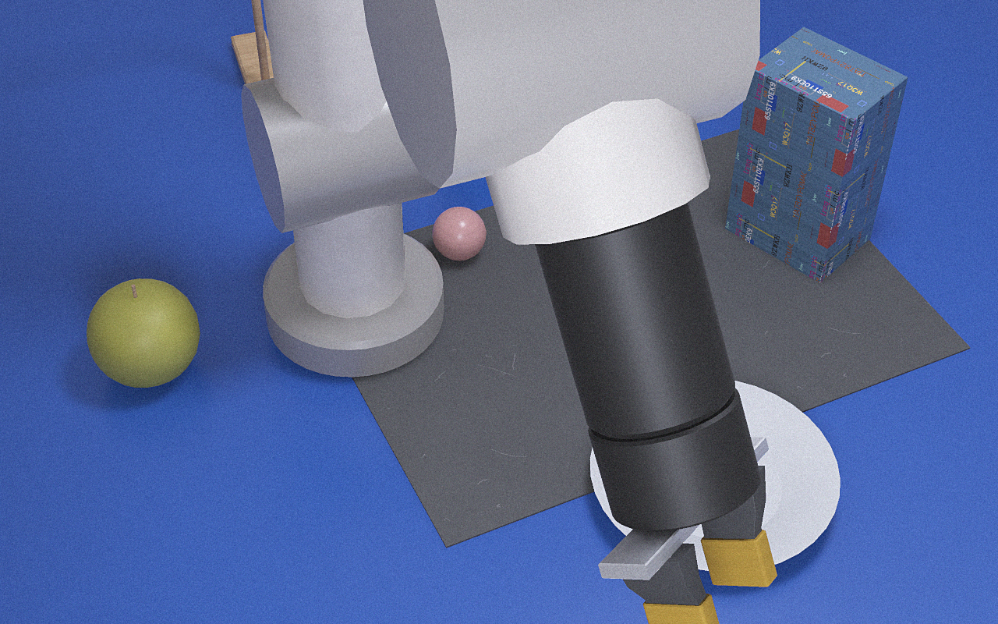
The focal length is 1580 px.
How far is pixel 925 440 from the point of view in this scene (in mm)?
1058

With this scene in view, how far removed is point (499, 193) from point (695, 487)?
12.2cm

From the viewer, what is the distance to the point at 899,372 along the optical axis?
1.099m

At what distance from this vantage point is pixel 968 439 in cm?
105.8

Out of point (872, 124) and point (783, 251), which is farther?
point (783, 251)

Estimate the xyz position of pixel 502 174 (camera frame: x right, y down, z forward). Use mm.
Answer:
(1, -46, 523)

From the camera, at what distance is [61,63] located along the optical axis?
53.13 inches

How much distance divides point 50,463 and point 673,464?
61.3 centimetres

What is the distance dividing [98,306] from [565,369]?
12.62 inches

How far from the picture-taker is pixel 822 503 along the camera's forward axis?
39.31 inches

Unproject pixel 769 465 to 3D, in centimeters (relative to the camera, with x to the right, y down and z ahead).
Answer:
(17.7, 10.0, 103.5)

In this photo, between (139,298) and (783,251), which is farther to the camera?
(783,251)

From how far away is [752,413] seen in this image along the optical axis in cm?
105.6

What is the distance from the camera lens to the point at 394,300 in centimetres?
109.5

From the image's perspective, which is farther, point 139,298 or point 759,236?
point 759,236

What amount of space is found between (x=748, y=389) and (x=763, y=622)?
0.571ft

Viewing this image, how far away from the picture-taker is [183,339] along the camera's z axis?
1.056 m
